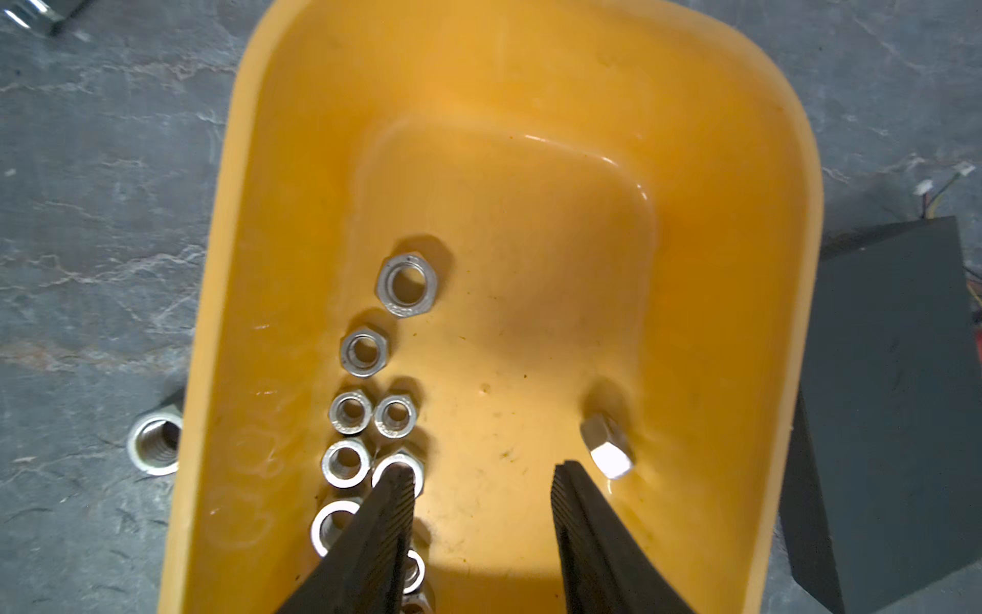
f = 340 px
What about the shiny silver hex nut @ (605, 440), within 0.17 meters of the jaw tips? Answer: Yes
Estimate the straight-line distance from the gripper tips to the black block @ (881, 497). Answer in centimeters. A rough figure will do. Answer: I estimate 20 centimeters.
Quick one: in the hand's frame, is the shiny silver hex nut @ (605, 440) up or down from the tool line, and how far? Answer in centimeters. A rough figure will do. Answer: The gripper should go 3 centimeters down.
